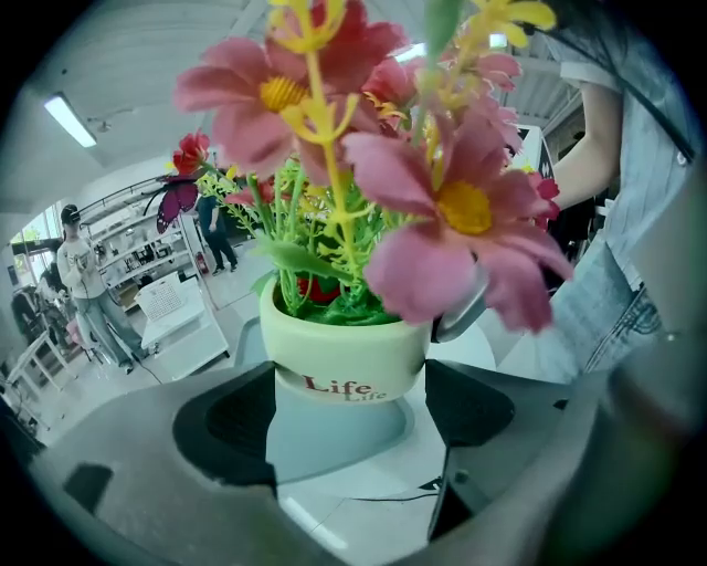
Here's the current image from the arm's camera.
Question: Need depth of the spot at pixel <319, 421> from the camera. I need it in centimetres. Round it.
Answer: Looking through the camera, the spot at pixel <319, 421> is about 18 centimetres away.

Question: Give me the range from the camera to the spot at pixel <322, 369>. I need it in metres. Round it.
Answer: In camera coordinates, the spot at pixel <322, 369> has a depth of 0.08 metres.

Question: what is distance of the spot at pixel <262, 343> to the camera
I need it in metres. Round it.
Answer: In camera coordinates, the spot at pixel <262, 343> has a depth of 0.32 metres.

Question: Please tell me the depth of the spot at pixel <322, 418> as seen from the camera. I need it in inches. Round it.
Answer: The spot at pixel <322, 418> appears at a camera distance of 7 inches.

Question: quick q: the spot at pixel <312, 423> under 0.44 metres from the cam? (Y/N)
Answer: Y.

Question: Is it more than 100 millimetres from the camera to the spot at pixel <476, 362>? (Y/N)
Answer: Y.

